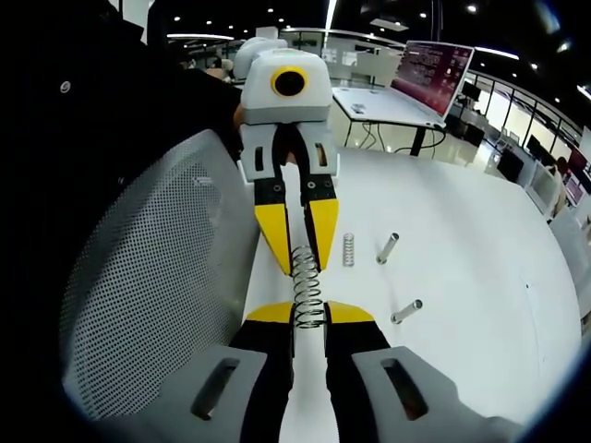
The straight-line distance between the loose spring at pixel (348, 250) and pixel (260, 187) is 189 mm.
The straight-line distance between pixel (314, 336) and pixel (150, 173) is 259 mm.
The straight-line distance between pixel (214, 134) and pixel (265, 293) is 232 mm.
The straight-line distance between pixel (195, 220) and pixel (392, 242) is 250 mm.
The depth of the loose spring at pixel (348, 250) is 283 mm.
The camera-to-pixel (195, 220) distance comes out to 214 mm.
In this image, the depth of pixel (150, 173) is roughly 158 mm.
